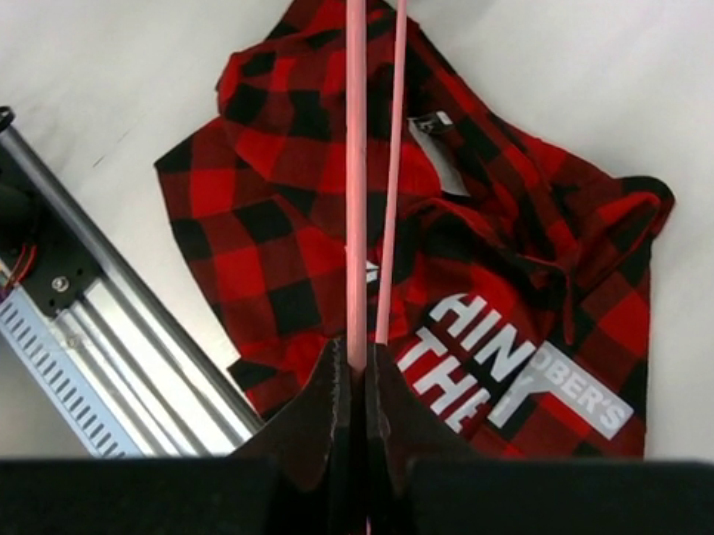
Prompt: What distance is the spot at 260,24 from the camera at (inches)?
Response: 20.5 inches

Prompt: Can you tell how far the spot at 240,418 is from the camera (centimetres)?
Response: 48.6 centimetres

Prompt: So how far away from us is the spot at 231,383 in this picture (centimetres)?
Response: 49.1 centimetres

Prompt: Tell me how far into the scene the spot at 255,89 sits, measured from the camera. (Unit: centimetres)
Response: 46.3 centimetres

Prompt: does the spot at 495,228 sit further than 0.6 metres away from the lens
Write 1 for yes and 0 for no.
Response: 0

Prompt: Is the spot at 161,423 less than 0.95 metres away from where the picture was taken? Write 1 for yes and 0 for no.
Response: 1

